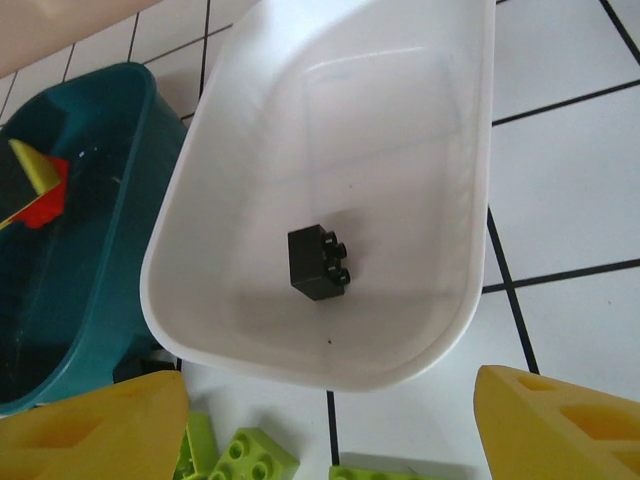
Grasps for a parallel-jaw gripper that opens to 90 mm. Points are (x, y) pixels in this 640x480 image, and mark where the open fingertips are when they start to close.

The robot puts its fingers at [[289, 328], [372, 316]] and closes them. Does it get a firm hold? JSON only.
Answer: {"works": false, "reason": "misses"}

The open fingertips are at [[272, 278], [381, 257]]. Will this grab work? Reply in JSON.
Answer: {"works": true}

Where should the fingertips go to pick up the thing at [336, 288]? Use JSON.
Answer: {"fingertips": [[287, 276], [365, 261]]}

